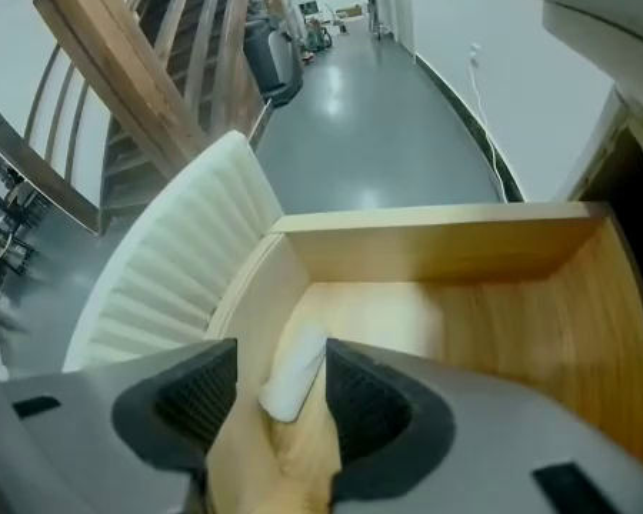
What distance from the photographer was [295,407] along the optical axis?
0.157m

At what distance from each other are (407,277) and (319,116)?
1515 mm

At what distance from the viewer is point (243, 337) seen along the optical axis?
0.145m

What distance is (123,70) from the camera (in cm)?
27.2

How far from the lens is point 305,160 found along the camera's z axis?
1.140 metres

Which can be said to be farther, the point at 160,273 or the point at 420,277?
the point at 420,277

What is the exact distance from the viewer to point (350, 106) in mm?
1348

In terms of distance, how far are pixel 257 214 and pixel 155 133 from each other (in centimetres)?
63.4

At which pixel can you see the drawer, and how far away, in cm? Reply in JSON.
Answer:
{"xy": [453, 304], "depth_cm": 20.0}

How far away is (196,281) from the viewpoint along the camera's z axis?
0.357 feet

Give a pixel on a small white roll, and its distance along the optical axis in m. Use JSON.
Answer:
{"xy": [296, 376], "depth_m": 0.165}

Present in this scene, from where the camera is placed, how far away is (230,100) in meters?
0.955

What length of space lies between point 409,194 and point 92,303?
3.381ft

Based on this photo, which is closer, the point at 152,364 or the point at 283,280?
the point at 152,364

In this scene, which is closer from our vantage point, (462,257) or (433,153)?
(462,257)

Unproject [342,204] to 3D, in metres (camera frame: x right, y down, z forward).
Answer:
(0.096, -0.231, 0.953)

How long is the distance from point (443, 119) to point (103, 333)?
64.03 inches

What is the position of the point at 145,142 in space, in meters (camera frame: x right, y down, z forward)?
(-0.538, -0.357, 0.473)

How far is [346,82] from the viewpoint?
156.5 centimetres
